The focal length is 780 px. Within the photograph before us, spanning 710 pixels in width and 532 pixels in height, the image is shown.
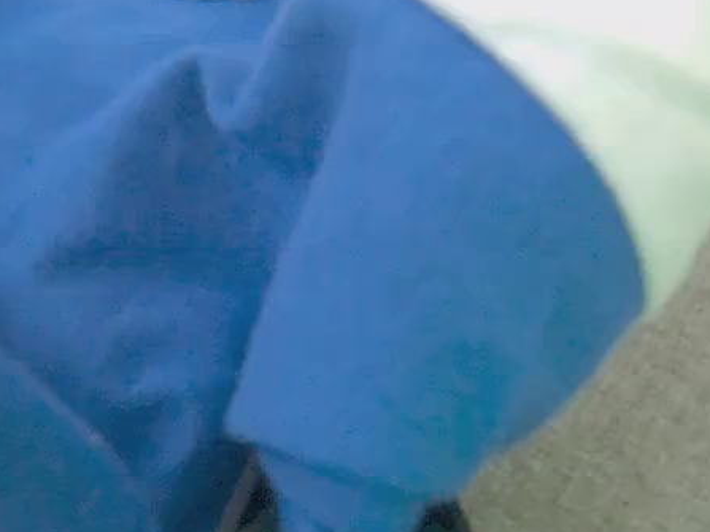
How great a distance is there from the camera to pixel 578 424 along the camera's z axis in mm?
139

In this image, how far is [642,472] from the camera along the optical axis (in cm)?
13.7

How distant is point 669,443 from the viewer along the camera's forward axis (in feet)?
0.458

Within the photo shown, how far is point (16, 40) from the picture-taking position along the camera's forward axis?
0.122 metres

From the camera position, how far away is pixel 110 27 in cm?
12.0

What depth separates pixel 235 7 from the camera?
0.120m

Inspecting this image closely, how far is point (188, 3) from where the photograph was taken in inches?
4.74
